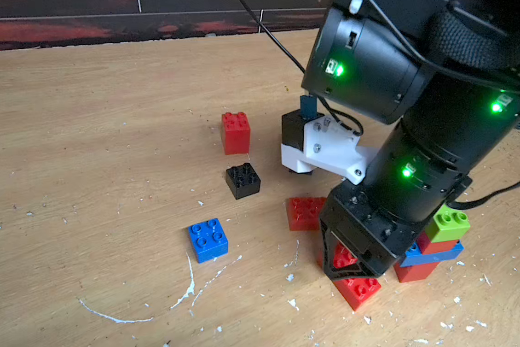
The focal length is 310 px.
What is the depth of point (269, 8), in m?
0.615
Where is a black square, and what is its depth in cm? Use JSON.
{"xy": [242, 179], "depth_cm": 36.2}
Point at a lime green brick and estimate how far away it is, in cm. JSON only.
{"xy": [448, 227], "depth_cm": 27.7}
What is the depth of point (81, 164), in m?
0.358
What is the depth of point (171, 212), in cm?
34.1
